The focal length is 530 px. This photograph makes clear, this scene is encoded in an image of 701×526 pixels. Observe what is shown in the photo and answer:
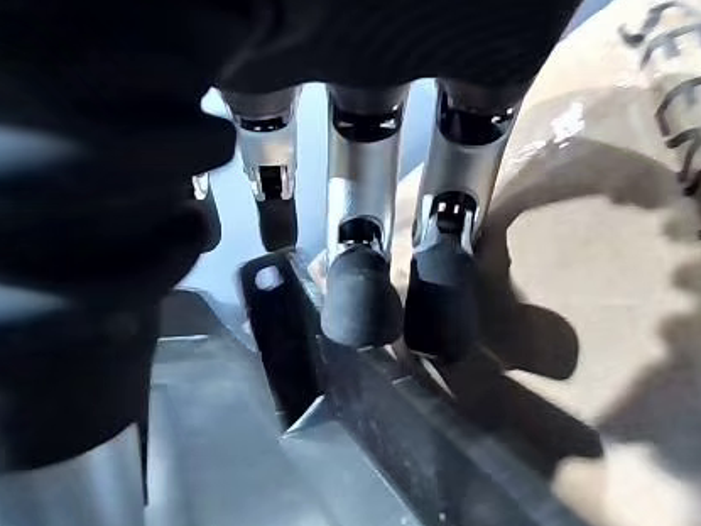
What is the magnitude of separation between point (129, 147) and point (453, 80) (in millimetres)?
73

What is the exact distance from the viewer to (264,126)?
156 mm

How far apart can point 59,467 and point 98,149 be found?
57mm

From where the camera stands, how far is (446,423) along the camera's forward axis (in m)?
0.138

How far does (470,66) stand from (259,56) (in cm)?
3.9

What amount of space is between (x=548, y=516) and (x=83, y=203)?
0.384 ft

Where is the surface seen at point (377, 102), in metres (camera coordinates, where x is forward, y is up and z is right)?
(0.135, 0.038, 0.006)

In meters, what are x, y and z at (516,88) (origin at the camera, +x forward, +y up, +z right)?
(0.120, 0.036, 0.035)

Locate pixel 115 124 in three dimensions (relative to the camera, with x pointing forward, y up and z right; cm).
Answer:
(6.4, 1.6, -2.7)

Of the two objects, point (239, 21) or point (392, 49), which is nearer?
point (239, 21)

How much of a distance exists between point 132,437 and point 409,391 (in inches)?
2.96

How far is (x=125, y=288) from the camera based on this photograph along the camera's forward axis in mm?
77

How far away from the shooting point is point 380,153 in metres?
0.147

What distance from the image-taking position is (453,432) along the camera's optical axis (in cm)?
13.7

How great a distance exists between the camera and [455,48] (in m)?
0.096

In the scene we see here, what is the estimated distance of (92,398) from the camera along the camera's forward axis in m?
0.085

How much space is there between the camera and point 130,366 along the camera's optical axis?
87mm

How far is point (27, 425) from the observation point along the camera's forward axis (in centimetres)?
8.1

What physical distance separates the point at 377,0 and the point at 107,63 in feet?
0.134
